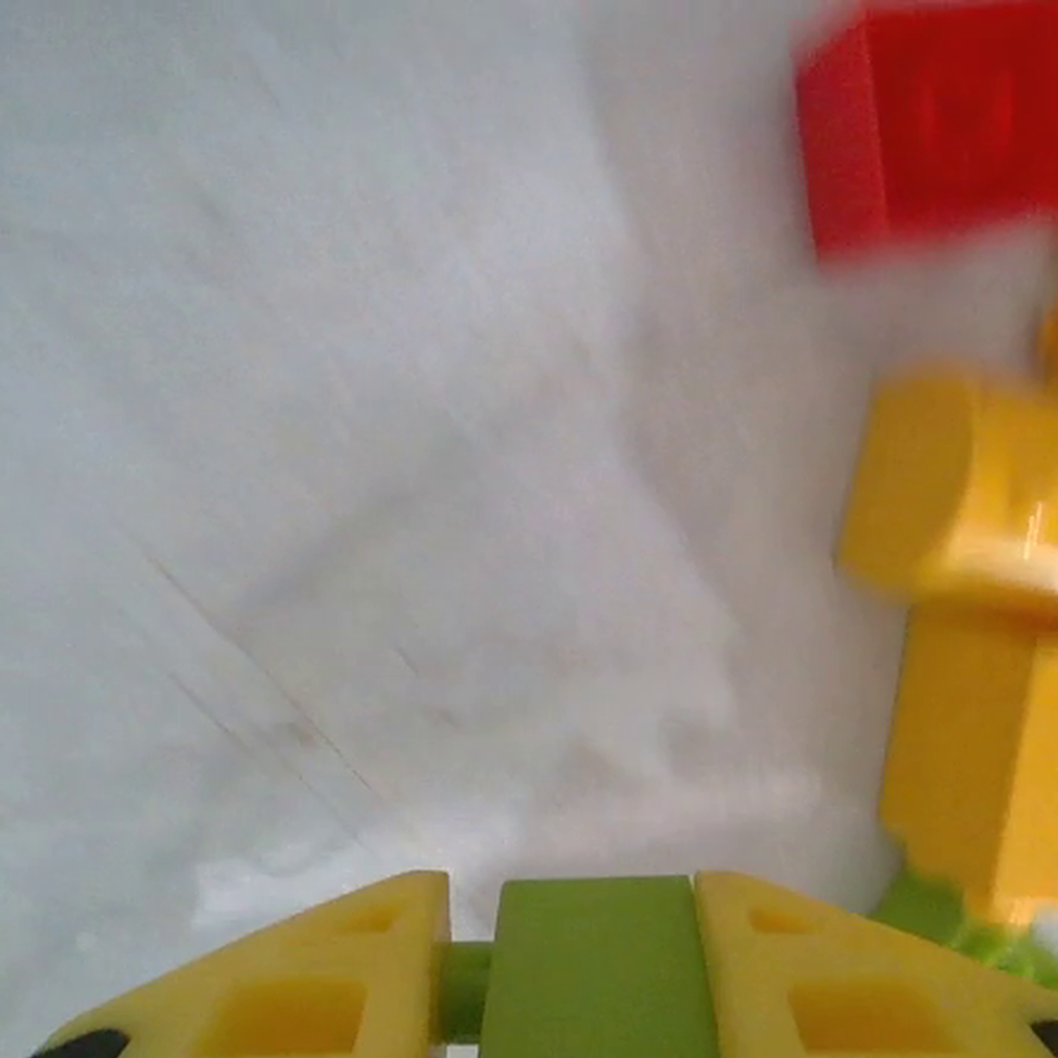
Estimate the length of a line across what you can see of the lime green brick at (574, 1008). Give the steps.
Physical span ≈ 1.6 cm
Opposite edges: (479, 1008), (712, 1008)
Span in pixels = 712 - 479 = 233 px
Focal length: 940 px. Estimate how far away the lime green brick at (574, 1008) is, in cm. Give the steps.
Distance = focal length · physical span / span in pixels = 940 · 1.6 / 233 = 6.5 cm
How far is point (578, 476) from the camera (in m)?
0.141
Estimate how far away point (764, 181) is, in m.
0.140
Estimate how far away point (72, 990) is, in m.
0.137
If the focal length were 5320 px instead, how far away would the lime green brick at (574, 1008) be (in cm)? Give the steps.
Distance = focal length · physical span / span in pixels = 5320 · 1.6 / 233 = 36.5 cm
